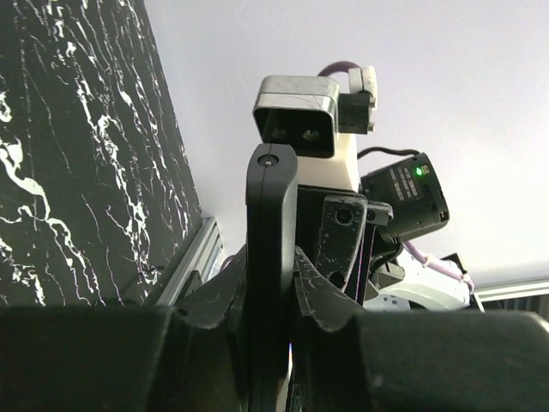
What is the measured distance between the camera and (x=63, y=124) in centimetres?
30.7

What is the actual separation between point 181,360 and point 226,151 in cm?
69.0

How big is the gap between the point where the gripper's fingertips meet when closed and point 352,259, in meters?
0.046

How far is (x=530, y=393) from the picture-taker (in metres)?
0.029

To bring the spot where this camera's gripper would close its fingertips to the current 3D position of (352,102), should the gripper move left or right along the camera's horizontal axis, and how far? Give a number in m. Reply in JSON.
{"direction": "right", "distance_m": 0.040}

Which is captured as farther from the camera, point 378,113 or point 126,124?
point 378,113

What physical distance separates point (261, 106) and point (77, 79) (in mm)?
277

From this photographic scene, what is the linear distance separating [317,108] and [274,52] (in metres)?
0.548

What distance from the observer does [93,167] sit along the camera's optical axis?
0.344m

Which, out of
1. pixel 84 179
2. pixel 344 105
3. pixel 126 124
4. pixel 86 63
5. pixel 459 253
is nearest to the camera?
pixel 344 105

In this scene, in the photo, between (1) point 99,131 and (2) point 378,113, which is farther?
(2) point 378,113

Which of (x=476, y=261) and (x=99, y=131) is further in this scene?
(x=476, y=261)

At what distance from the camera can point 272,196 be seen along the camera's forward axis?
3.22 inches

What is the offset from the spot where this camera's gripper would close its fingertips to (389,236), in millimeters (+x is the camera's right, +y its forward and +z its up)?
(93, 121, -3)

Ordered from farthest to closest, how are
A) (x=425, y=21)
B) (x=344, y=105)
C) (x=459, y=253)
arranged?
(x=459, y=253)
(x=425, y=21)
(x=344, y=105)

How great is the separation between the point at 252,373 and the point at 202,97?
2.130ft

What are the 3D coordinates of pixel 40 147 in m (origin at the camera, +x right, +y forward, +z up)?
(-0.196, 0.276, 0.052)

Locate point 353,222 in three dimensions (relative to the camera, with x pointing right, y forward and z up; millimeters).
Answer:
(40, 171, -7)

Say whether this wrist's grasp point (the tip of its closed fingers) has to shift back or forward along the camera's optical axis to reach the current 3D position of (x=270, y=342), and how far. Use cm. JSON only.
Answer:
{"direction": "back", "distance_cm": 5.3}

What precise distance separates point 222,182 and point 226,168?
0.109 feet

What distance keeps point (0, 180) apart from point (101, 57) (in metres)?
0.227

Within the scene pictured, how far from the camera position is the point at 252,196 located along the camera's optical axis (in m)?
0.082

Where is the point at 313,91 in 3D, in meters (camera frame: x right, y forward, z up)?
(0.018, 0.163, 0.057)

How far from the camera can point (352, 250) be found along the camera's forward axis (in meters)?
0.170

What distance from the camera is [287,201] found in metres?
0.085

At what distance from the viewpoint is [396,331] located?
1.30 inches

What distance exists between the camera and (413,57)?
2.108 ft
